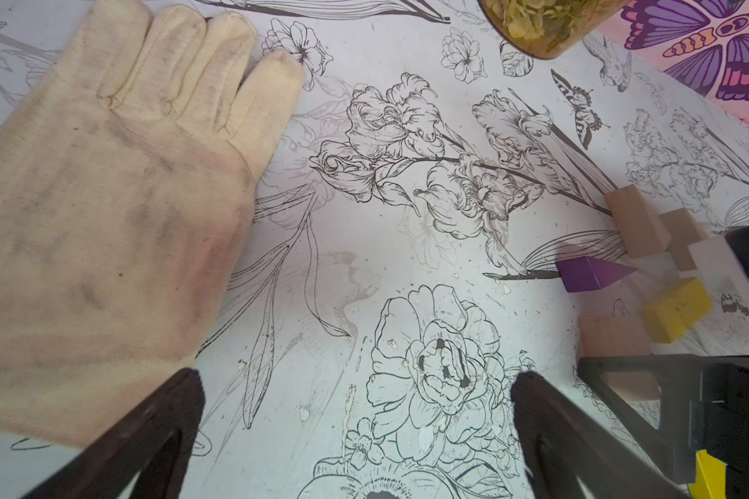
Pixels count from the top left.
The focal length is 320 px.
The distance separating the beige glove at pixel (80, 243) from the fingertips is 0.16 metres.
